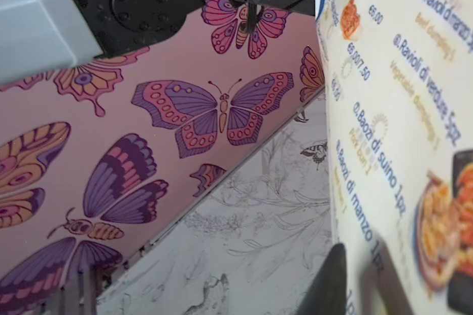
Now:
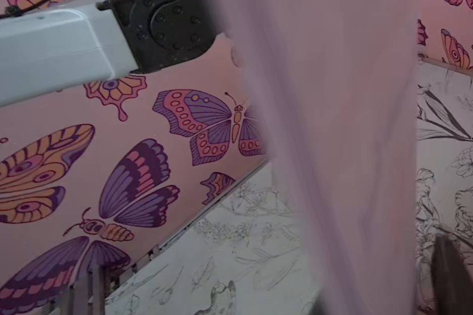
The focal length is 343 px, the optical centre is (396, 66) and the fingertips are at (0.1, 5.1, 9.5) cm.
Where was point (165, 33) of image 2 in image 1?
[129, 12]
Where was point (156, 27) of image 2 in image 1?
[119, 7]
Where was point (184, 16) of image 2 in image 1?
out of view
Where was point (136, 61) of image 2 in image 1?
[99, 45]
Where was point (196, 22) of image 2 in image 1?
[163, 0]
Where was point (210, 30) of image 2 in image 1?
[180, 9]
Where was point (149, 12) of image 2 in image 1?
out of view
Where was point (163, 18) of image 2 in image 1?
out of view
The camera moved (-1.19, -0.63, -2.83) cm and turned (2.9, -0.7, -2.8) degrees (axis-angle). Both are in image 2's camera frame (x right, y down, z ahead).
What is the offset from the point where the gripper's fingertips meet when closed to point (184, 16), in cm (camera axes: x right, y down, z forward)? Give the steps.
Match in image 1: out of view, so can't triangulate
Depth ≈ 27.1 cm
Right of the camera ≈ -16.7 cm
Down from the camera ≈ -3.7 cm
From the fingertips = (right, down, depth) - fingertips = (-16.7, -3.7, 27.1) - (0.1, 5.1, 9.5) = (-16.8, -8.8, 17.6) cm
If I closed now, would that point be between the fingertips? no
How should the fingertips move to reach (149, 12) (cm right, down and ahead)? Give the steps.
Match in image 1: out of view, so can't triangulate
Depth ≈ 25.7 cm
Right of the camera ≈ -18.5 cm
Down from the camera ≈ -3.8 cm
From the fingertips = (right, down, depth) - fingertips = (-18.5, -3.8, 25.7) - (0.1, 5.1, 9.5) = (-18.6, -8.9, 16.2) cm
If I closed now, would that point be between the fingertips? no
